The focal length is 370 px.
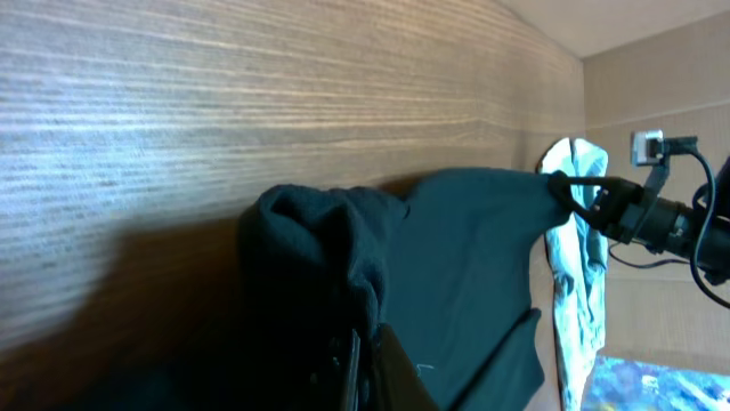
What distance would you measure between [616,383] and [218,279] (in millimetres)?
1120

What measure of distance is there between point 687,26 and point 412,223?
0.875m

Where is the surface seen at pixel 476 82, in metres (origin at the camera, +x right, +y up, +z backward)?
(0.127, 0.143, -0.426)

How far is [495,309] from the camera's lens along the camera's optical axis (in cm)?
45.0

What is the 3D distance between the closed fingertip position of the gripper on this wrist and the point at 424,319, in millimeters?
257

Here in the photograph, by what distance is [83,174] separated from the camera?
0.481ft

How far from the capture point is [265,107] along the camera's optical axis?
0.211 metres

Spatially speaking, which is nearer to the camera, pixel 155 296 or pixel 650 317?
pixel 155 296

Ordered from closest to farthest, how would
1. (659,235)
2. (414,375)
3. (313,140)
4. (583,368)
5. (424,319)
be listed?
(414,375) → (313,140) → (424,319) → (659,235) → (583,368)

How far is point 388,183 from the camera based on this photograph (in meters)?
0.298

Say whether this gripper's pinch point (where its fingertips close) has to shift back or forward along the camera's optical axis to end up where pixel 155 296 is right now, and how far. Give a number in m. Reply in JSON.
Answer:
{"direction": "forward", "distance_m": 0.071}

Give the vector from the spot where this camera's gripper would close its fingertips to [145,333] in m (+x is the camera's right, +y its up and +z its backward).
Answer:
(-0.097, -0.023, -0.067)

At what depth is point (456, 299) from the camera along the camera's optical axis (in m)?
0.376

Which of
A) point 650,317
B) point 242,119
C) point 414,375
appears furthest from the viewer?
point 650,317

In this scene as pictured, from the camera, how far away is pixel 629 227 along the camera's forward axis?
41.4 centimetres

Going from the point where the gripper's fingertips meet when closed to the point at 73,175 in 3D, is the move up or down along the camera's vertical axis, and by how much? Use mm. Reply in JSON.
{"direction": "up", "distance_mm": 46}

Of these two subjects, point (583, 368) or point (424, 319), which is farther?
point (583, 368)

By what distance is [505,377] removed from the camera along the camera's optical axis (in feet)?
1.478

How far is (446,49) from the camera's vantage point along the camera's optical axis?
0.375 metres

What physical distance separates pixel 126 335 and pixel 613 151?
1.026 meters

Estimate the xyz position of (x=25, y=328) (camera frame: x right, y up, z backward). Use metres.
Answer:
(-0.124, -0.044, -0.133)

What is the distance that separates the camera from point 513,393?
46.7 centimetres

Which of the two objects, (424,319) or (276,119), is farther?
(424,319)

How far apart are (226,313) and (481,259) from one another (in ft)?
0.989

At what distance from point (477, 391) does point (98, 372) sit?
0.353 meters

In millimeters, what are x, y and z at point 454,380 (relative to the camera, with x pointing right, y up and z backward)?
(90, -176, -374)

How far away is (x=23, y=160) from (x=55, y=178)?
0.011 meters
